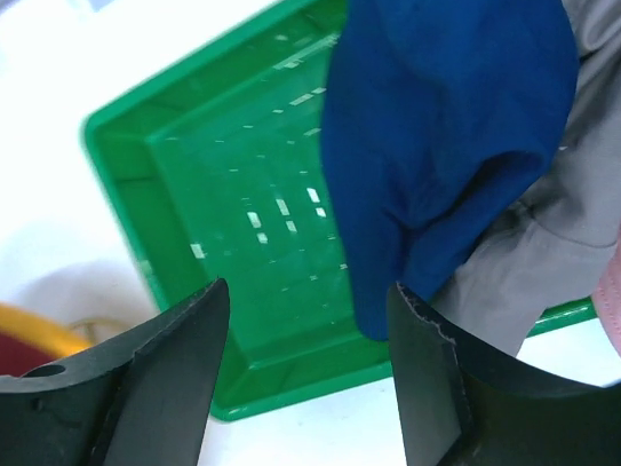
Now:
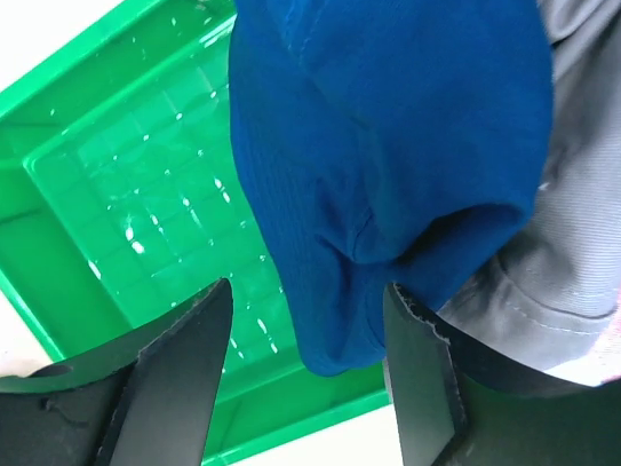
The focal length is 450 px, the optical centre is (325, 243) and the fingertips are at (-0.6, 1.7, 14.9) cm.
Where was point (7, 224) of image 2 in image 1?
[132, 183]
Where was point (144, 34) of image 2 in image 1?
[265, 43]
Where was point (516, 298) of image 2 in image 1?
[540, 234]
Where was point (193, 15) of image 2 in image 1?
[304, 31]
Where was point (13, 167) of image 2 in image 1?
[139, 141]
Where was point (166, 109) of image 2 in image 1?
[269, 105]
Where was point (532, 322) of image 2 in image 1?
[551, 252]
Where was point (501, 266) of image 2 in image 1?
[529, 211]
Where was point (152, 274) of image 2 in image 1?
[234, 241]
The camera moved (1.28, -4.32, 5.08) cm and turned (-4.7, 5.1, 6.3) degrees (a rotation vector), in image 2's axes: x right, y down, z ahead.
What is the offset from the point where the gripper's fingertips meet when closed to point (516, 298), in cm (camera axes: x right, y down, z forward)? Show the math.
Same point in image 1: (540, 234)
Lens distortion: small
With the camera's turn undone = (540, 234) rotated by (4.7, -5.1, -6.3) degrees = (490, 177)
Disparity in y = 177 - 298 = -121 px
Pixels from centre = 177 - 243 = -66 px
Depth = (focal length · move down - pixels from centre · move ahead) / disparity = (450 · (-4.32) - (-66) · 5.08) / (-121) = (-1944 - (-335.28)) / (-121) = -1608.72 / (-121) = 13.3 cm
Right of the camera = (x - centre x) · depth / focal length = (516 - 325) · 13.3 / 450 = 5.6 cm
Down from the camera = (y - centre y) · depth / focal length = (298 - 243) · 13.3 / 450 = 1.6 cm
Offset = (right, down, depth) - fingertips = (5.6, 1.6, 13.3) - (-0.6, 1.7, 14.9) = (6.2, -0.1, -1.6) cm
Between the fingers? no
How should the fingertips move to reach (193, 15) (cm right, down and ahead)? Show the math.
Same point in image 1: (304, 31)
Lens distortion: small
With the camera's turn undone = (304, 31) rotated by (4.7, -5.1, -6.3) degrees = (235, -12)
Disparity in x = 235 - 193 = 42 px
Pixels from centre = 235 - 325 = -90 px
Depth = (focal length · move right - pixels from centre · move ahead) / disparity = (450 · 1.28 - (-90) · 5.08) / 42 = (576 - (-457.2)) / 42 = 1033.2 / 42 = 24.6 cm
Right of the camera ≈ -7.2 cm
Down from the camera ≈ -12.7 cm
Offset = (right, down, depth) - fingertips = (-7.2, -12.7, 24.6) - (-0.6, 1.7, 14.9) = (-6.6, -14.4, 9.7) cm
Between the fingers? no
